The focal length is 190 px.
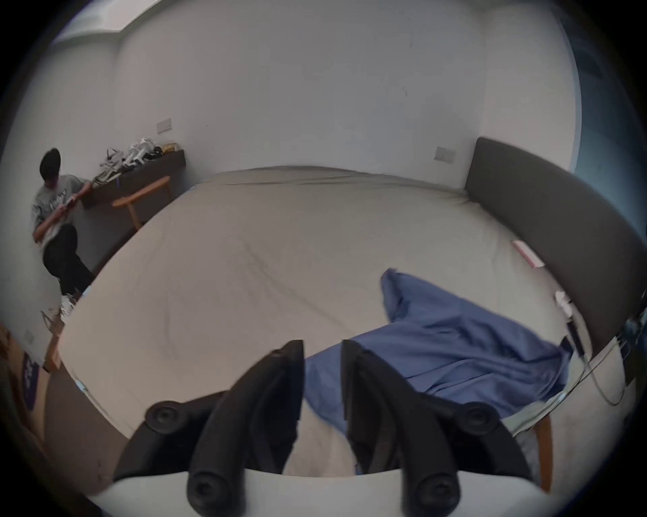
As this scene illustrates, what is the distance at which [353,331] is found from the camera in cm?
33.9

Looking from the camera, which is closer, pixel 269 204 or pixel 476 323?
pixel 476 323

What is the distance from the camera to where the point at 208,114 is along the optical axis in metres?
0.927

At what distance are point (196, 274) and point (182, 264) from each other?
8.2cm

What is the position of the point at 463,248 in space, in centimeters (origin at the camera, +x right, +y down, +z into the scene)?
(51.1, -4.0, 57.9)

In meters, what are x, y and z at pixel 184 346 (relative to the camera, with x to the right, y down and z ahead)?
(-0.267, 0.169, 0.279)

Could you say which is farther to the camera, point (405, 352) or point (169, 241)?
point (169, 241)

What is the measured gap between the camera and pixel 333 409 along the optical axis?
0.222 meters

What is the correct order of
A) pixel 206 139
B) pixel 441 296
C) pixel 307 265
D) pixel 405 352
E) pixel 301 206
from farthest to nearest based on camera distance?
pixel 206 139, pixel 301 206, pixel 307 265, pixel 441 296, pixel 405 352

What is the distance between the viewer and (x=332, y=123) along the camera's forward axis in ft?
3.373

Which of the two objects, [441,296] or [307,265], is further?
[307,265]

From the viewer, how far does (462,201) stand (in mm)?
1014

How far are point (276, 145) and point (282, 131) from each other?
0.109 m

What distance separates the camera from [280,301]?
1.265 feet

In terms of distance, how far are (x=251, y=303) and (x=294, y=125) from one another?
1.167m

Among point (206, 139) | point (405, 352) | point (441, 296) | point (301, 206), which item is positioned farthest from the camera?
point (206, 139)

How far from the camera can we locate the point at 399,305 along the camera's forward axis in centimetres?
38.0

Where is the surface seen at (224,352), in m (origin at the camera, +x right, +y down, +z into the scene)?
(-0.176, 0.167, 0.286)

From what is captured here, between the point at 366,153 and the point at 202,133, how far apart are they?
1200mm

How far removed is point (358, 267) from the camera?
0.482m

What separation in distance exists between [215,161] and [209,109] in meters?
0.415

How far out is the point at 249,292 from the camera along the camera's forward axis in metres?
0.399

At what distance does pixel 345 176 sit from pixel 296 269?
0.858 metres
